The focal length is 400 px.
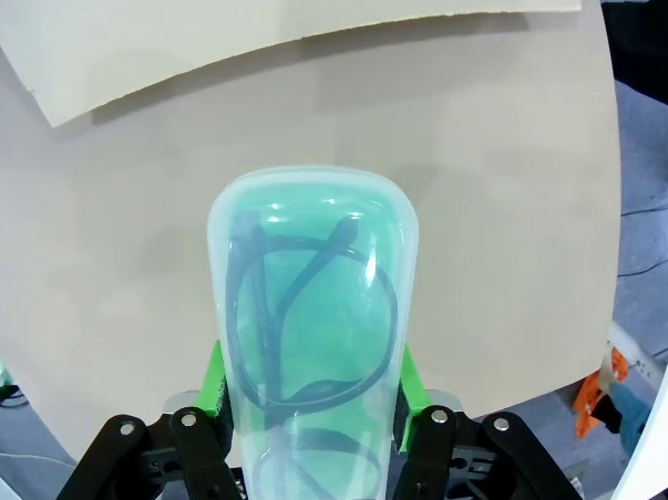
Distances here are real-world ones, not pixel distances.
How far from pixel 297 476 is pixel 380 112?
20.8 centimetres

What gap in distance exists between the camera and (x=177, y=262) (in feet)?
0.900

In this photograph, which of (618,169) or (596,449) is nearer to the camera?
(618,169)

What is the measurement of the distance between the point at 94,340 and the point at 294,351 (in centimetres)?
27.3

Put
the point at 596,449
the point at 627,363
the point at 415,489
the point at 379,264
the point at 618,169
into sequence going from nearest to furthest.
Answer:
the point at 415,489 → the point at 379,264 → the point at 618,169 → the point at 627,363 → the point at 596,449

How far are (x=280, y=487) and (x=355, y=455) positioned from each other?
3.0cm

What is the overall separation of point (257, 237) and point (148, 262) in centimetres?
20.3

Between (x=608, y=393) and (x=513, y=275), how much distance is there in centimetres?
165.4

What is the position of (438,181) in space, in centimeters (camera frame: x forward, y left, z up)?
(26.1, -7.0, 4.6)

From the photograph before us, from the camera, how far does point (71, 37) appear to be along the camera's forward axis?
0.524 ft

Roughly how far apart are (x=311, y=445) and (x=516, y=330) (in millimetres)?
251

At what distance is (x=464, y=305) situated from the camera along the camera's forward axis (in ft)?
0.982

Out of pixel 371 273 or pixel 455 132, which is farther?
pixel 455 132

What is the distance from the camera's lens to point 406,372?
0.125m

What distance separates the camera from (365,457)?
12.3cm

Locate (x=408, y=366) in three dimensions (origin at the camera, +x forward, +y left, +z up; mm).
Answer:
(129, -25, -39)

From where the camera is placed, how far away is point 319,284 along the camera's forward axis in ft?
0.359

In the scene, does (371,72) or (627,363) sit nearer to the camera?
(371,72)

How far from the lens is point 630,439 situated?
39.97 inches

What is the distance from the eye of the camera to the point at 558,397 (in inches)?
63.28

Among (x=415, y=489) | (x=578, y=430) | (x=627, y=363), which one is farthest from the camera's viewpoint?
(x=578, y=430)

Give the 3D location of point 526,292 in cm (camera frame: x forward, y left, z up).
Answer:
(29.8, -15.6, -3.4)

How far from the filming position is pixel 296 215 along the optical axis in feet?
0.348
